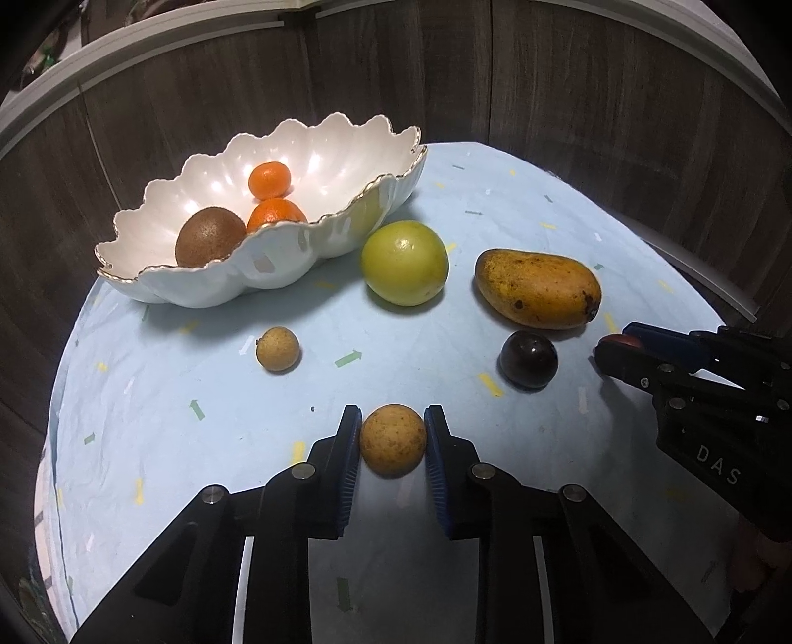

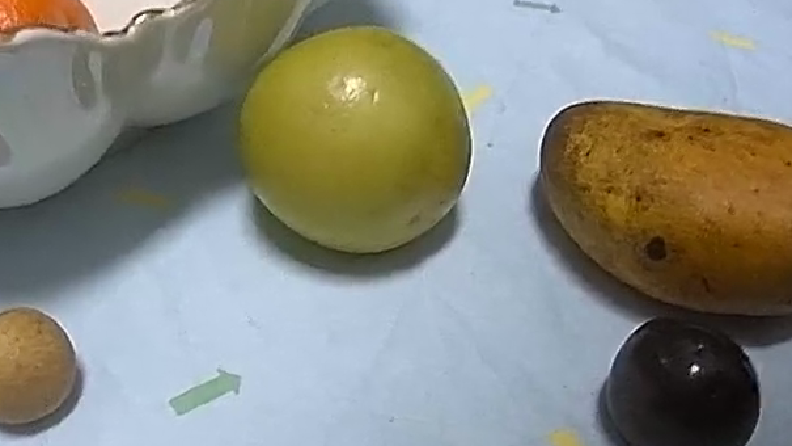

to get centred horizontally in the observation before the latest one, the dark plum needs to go left.
